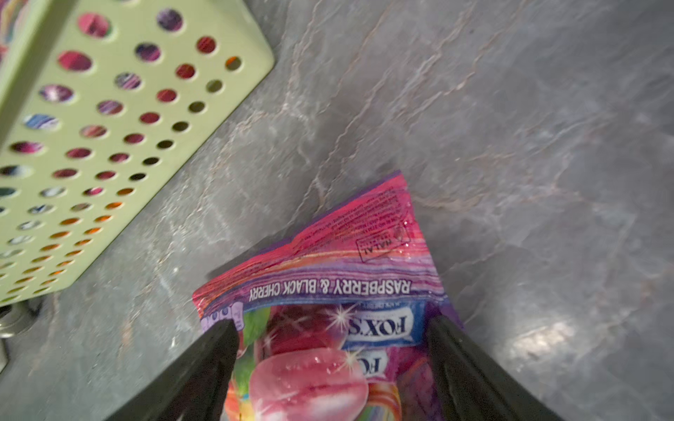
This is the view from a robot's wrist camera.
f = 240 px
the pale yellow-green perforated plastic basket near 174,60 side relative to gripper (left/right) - left
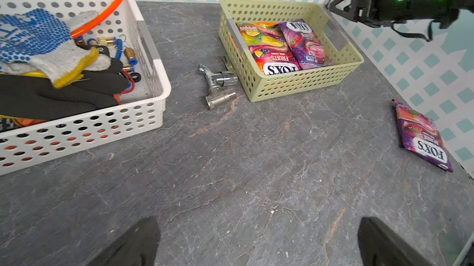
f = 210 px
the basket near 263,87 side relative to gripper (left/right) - right
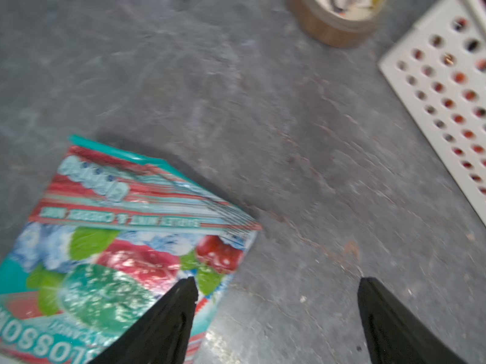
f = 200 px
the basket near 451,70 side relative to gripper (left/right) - right
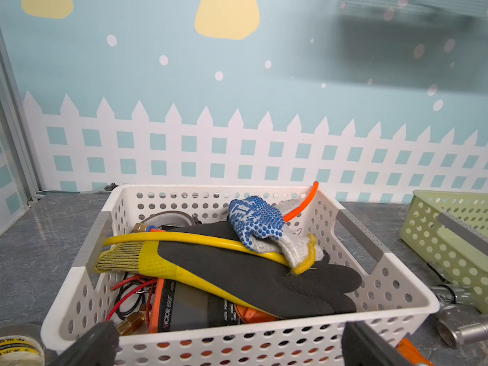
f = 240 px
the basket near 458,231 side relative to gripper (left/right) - right
